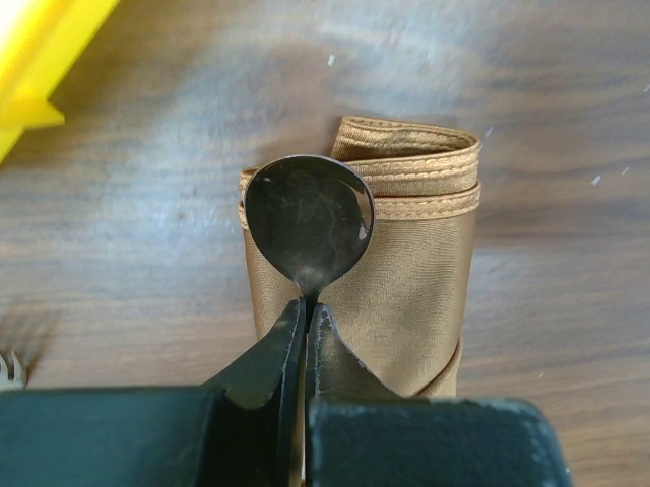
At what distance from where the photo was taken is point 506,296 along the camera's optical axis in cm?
18.2

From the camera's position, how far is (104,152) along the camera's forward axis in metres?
0.148

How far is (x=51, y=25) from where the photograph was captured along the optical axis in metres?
0.094

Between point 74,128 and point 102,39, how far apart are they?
0.110 feet

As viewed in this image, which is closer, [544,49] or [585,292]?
[544,49]

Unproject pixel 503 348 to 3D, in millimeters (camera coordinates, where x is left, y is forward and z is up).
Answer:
(-84, 193, -50)

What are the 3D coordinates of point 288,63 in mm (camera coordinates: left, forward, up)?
(15, 140, 65)

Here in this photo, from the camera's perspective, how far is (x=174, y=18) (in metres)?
0.133

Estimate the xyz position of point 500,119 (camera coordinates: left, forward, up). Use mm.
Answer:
(-65, 151, 49)

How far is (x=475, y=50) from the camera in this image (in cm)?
14.1

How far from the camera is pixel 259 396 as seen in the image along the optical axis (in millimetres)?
67

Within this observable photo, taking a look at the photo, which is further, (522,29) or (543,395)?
(543,395)

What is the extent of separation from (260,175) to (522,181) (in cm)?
10.9

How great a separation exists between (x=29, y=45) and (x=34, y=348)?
14.6 cm

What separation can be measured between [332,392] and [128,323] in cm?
13.9

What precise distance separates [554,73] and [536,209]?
2.09 inches

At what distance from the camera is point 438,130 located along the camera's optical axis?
5.61 inches

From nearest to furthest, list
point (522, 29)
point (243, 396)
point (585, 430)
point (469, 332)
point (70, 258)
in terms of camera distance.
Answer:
point (243, 396), point (522, 29), point (70, 258), point (469, 332), point (585, 430)

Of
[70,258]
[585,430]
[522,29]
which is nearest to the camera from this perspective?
[522,29]

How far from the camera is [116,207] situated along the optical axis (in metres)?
0.156

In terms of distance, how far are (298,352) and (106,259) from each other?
112 millimetres

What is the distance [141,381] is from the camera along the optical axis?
18.9 cm

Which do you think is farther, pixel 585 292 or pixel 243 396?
pixel 585 292
